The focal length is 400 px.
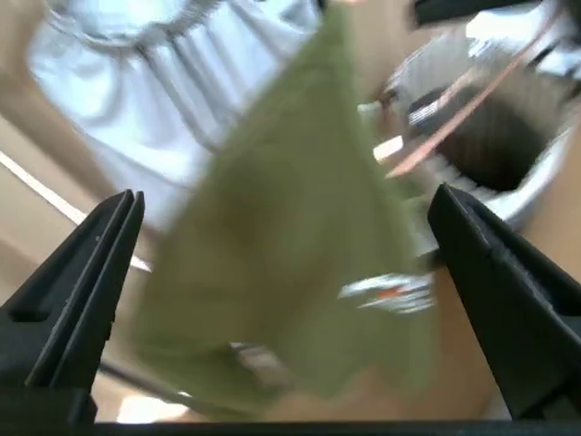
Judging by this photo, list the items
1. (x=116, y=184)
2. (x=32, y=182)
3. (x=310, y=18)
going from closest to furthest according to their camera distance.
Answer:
(x=310, y=18) → (x=32, y=182) → (x=116, y=184)

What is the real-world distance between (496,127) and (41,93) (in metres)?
1.166

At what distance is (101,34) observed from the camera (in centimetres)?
51.5

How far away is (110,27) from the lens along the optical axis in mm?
511

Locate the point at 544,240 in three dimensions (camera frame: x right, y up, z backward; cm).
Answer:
(69.6, -6.1, -115.0)

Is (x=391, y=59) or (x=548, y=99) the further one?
(x=391, y=59)

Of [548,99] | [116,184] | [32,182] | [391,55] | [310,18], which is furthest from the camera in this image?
[391,55]

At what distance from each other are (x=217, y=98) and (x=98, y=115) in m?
0.194

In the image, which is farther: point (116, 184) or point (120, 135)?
point (116, 184)

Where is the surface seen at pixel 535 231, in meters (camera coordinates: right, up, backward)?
(0.685, -0.039, -1.171)

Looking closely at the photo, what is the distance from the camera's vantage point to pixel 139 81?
0.575 meters

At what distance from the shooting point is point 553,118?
94.4 centimetres

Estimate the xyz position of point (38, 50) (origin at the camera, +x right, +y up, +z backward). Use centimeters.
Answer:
(-36.3, 24.2, -53.2)

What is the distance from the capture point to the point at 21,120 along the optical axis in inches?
23.61

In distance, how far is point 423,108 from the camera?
3.928 feet

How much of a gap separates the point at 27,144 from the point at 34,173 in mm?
59

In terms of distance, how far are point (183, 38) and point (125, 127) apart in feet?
0.656

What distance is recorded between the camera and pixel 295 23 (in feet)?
1.637

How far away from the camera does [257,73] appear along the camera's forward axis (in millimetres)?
548

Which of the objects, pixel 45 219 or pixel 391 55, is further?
pixel 391 55

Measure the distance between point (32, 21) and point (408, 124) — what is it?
2.452ft

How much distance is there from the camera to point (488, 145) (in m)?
1.256

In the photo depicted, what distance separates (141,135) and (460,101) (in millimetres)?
935
